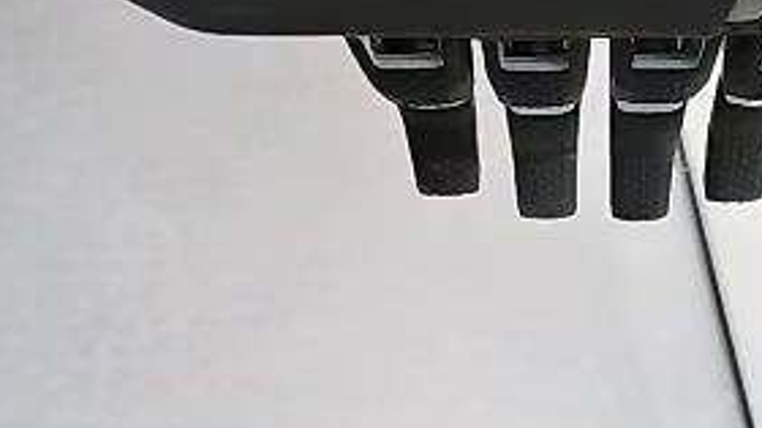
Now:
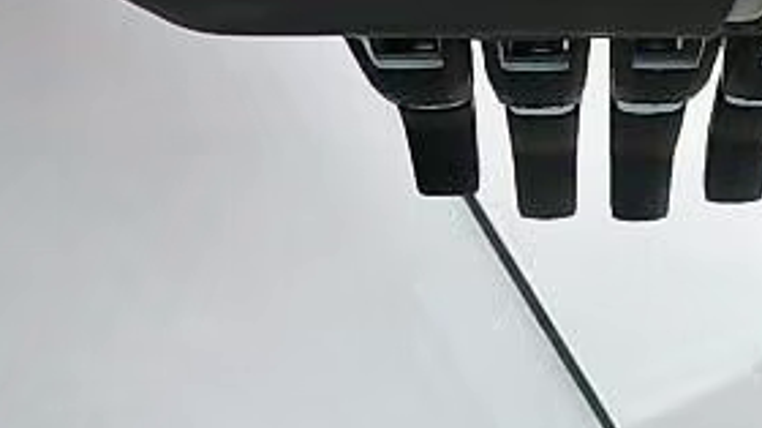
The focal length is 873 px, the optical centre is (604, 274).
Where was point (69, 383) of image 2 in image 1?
[311, 249]
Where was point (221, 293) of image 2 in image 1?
[451, 206]
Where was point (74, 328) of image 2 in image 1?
[328, 202]
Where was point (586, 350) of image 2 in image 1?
[754, 358]
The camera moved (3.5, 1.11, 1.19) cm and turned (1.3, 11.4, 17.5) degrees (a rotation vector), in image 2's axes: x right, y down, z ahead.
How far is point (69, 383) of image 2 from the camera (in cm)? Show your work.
Match in image 1: (311, 249)
Lens distortion: small
With the camera's turn undone = (311, 249) rotated by (-1.3, -11.4, -17.5) degrees = (113, 393)
Shift in x = 113 - 69 = 44 px
Pixels from centre = 113 - 604 = -491 px
Depth = (focal length * move right - pixels from centre * move ahead) / shift = (873 * 3.5 - (-491) * 1.19) / 44 = (3055.5 - (-584.29)) / 44 = 3639.79 / 44 = 82.7 cm
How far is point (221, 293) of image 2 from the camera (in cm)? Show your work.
Match in image 1: (451, 206)
Lens distortion: small
With the camera's turn undone = (451, 206) rotated by (-1.3, -11.4, -17.5) degrees = (254, 302)
Shift in x = 254 - 221 = 33 px
Pixels from centre = 254 - 604 = -350 px
Depth = (focal length * move right - pixels from centre * move ahead) / shift = (873 * 3.5 - (-350) * 1.19) / 33 = (3055.5 - (-416.5)) / 33 = 3472 / 33 = 105.2 cm
